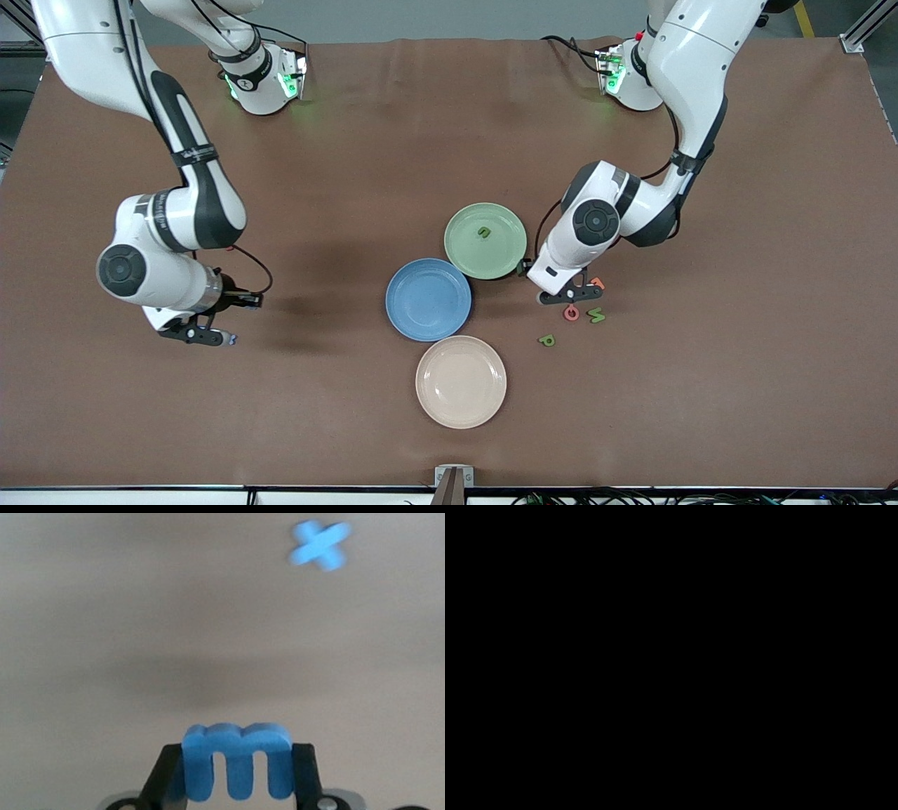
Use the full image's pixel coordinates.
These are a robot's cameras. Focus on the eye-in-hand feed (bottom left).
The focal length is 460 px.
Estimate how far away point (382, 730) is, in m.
0.27
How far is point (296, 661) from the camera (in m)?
0.26
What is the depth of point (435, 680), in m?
0.26
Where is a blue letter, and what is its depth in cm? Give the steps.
Location: (237, 762)
Opposite edges: (237, 724), (238, 799)
Apparent span = √((238 − 237)² + (799 − 724)²) = 75 px
True span ≈ 2.5 cm
Distance from the camera = focal length × true span / apparent span = 460 × 2.5 / 75 = 15.3 cm
